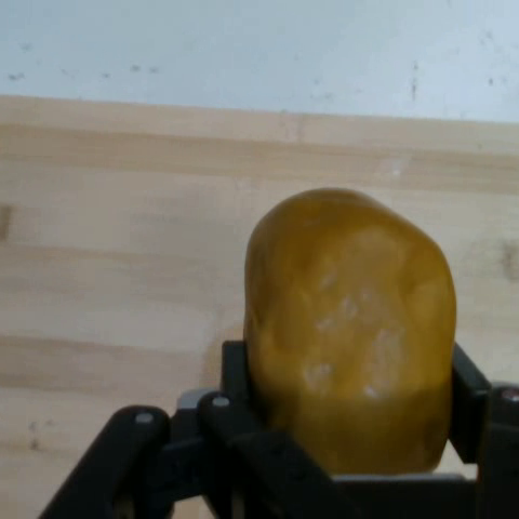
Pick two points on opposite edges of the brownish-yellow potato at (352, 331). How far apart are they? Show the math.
Physical span ≈ 5.0 cm
Edge pixels: (244, 329), (453, 333)
Span in the image = √((453 − 244)² + (333 − 329)²) = 209 px
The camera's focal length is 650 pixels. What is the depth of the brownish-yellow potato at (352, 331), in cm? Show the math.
Depth = focal length × physical span / span in the image = 650 × 5.0 / 209 = 15.6 cm
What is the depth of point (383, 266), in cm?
15.3
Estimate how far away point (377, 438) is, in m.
0.14
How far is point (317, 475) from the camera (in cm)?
10.2
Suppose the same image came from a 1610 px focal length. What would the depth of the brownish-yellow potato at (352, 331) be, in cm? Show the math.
Depth = focal length × physical span / span in the image = 1610 × 5.0 / 209 = 38.5 cm
